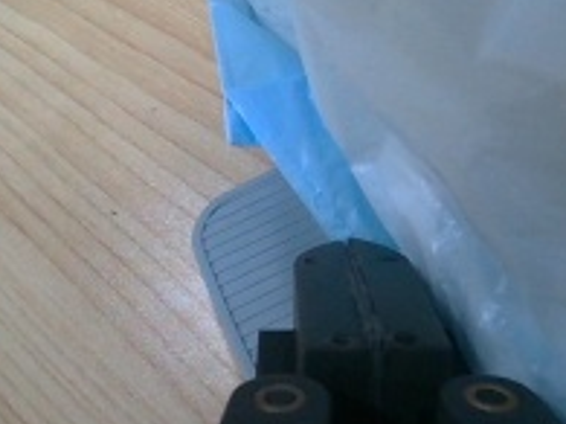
9cm: is the pedal near (x=248, y=268) farther than that from the camera?
a) No b) Yes
b) Yes

closest to cam between the spot at pixel (x=129, y=184) and the spot at pixel (x=497, y=236)?
a) the spot at pixel (x=497, y=236) b) the spot at pixel (x=129, y=184)
a) the spot at pixel (x=497, y=236)

Range to the spot at pixel (x=558, y=309)?
a) 11.9cm b) 4.1cm c) 8.3cm d) 5.9cm
c) 8.3cm

From where the camera is, is the spot at pixel (x=7, y=306) the more distant one compared to the spot at pixel (x=233, y=30)?
a) Yes b) No
a) Yes

Compute the norm of the vector from the pedal near (x=248, y=268) to the spot at pixel (x=285, y=410).
a) 11.9cm b) 6.0cm
b) 6.0cm

farther from camera: the spot at pixel (x=285, y=410) or the spot at pixel (x=39, y=402)?
a) the spot at pixel (x=39, y=402) b) the spot at pixel (x=285, y=410)
a) the spot at pixel (x=39, y=402)

